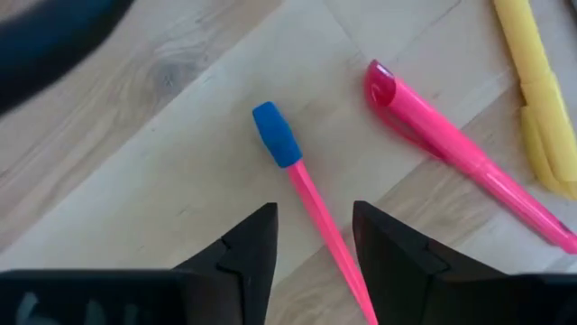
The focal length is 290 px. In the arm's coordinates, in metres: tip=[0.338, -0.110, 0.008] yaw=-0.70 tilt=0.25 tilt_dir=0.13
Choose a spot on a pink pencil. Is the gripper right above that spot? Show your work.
Pink pencil: at (310, 203)
Spot straight below the gripper: (310, 207)
Gap right in the image ≈ 0.000 m
Gap up in the image ≈ 0.001 m
Image right, in the arm's axes = (cos(yaw), sin(yaw)) = (cos(-0.70), sin(-0.70)) = (0.765, -0.644)
Image up, in the arm's axes = (-sin(yaw), cos(yaw)) = (0.644, 0.765)
Move = gap right · image right + gap up · image up = 0.000 · (0.765, -0.644) + 0.001 · (0.644, 0.765) = (0.001, 0.001) m
Goal = tip + move = (0.338, -0.110) + (0.001, 0.001) = (0.339, -0.109) m
Distance to move = √(0.001² + 0.001²) = 0.001 m
Lined up (within 0.02 m)? 0.001 < 0.02, so yes
